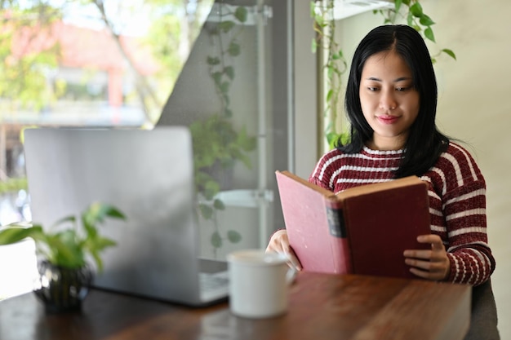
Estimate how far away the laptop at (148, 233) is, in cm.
92.0
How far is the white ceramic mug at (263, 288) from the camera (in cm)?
82.7
